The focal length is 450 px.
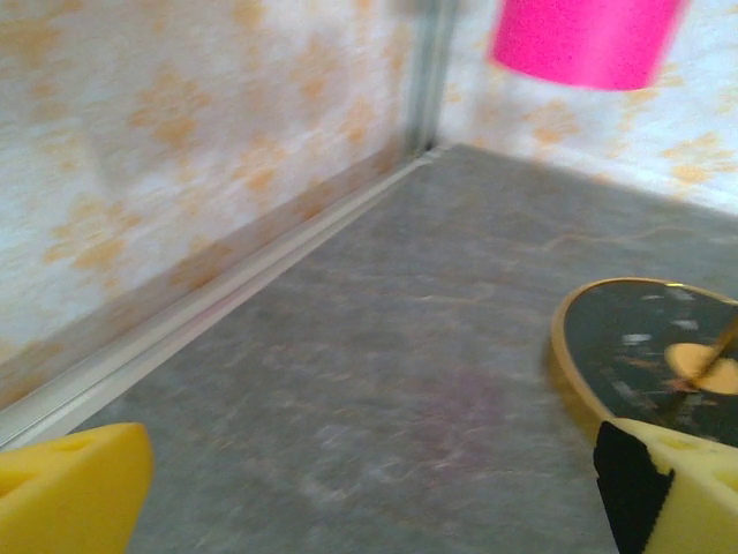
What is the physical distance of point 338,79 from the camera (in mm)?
417

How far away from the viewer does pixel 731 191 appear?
0.43 metres

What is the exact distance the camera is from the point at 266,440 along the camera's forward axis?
0.695 feet

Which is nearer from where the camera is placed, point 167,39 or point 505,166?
point 167,39

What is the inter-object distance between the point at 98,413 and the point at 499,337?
0.22 meters

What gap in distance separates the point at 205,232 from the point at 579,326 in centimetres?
27.2

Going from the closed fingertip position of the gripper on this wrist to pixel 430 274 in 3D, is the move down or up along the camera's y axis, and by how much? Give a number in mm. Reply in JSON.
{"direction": "up", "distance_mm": 38}

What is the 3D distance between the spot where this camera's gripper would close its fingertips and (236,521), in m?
0.12

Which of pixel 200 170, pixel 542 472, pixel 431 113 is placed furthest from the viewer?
pixel 431 113

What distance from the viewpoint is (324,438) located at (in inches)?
8.46

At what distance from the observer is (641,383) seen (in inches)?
8.95

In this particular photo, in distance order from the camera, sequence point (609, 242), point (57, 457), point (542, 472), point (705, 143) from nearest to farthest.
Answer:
point (57, 457), point (542, 472), point (609, 242), point (705, 143)

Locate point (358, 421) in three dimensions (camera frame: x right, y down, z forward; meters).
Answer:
(-0.003, 0.071, 0.223)

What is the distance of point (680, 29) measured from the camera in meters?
0.40

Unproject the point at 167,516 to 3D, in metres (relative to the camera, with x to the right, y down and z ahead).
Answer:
(-0.079, 0.096, 0.182)

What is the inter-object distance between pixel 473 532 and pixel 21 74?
0.954ft

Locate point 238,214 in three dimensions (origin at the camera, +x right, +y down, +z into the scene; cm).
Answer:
(-10.4, -5.3, 37.6)

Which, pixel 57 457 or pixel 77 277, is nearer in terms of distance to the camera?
pixel 57 457

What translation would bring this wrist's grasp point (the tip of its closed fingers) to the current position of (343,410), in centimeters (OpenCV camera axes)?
(-1.1, 3.2, 13.4)

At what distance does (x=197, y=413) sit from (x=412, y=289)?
0.15 metres

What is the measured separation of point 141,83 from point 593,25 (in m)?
0.24

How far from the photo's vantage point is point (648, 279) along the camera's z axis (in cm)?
29.9

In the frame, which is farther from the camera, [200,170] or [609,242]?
[609,242]

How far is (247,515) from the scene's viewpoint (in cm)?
18.5

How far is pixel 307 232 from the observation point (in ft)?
1.18

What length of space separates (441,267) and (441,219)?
69 millimetres

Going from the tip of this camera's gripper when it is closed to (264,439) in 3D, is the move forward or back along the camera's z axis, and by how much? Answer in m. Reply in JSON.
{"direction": "forward", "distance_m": 0.119}
